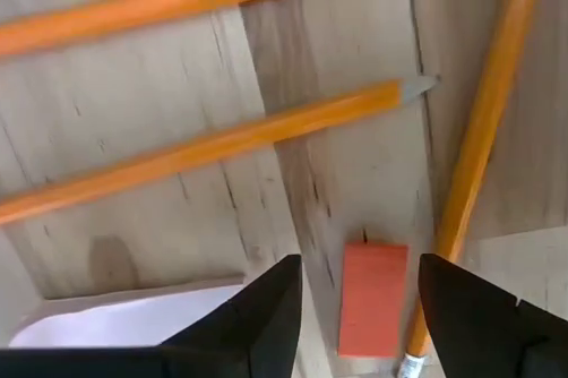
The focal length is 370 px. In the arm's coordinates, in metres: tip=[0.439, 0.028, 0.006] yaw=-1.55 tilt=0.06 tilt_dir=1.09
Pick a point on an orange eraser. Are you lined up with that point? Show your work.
Orange eraser: at (376, 261)
Spot straight below the gripper: (365, 252)
Offset right in the image ~ 0.004 m
Offset up in the image ~ -0.004 m
Image right, in the arm's axes = (cos(yaw), sin(yaw)) = (cos(-1.55), sin(-1.55)) = (0.021, -1.000)
Image up, in the arm's axes = (-sin(yaw), cos(yaw)) = (1.000, 0.021)
Move = offset right * image right + offset up * image up = 0.004 * (0.021, -1.000) + (-0.004) * (1.000, 0.021) = (-0.004, -0.004) m
New position = tip + move = (0.439, 0.028) + (-0.004, -0.004) = (0.435, 0.024) m
Distance to move = sqrt((-0.004)**2 + (-0.004)**2) = 0.006 m
Lined up (within 0.02 m)? 0.006 < 0.02, so yes
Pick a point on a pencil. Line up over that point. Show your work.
Pencil: at (341, 109)
Spot straight below the gripper: (365, 252)
Offset right in the image ~ -0.008 m
Offset up in the image ~ 0.044 m
Image right, in the arm's axes = (cos(yaw), sin(yaw)) = (cos(-1.55), sin(-1.55)) = (0.021, -1.000)
Image up, in the arm's axes = (-sin(yaw), cos(yaw)) = (1.000, 0.021)
Move = offset right * image right + offset up * image up = -0.008 * (0.021, -1.000) + 0.044 * (1.000, 0.021) = (0.044, 0.009) m
New position = tip + move = (0.439, 0.028) + (0.044, 0.009) = (0.483, 0.037) m
Distance to move = sqrt(0.044**2 + 0.009**2) = 0.045 m
Lined up already (within 0.02 m)? 0.045 >= 0.02, so no
